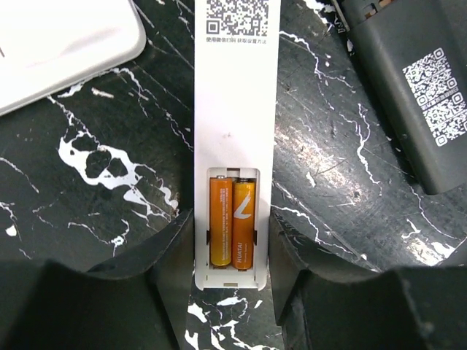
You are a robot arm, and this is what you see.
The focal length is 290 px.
> Along the image's horizontal, which way should someone push the dark grey handset at pixel <416, 95> to move it toward the remote at pixel <235, 87>, right or left?
(A) left (B) right
A
> If the photo were rotated a quarter turn clockwise, would the white slab at pixel <58, 36> end up nearer the bottom or top?
(A) top (B) bottom
A
> Which way would a fan aimed from the white slab at pixel <58, 36> at the remote at pixel <235, 87> push the air, right or left as seen by the camera?
(A) right (B) left
A
> In top-left-origin pixel coordinates, would checking whether the y of the white slab at pixel <58, 36> exceeds the y of the dark grey handset at pixel <416, 95> return true?
(A) no (B) yes
A
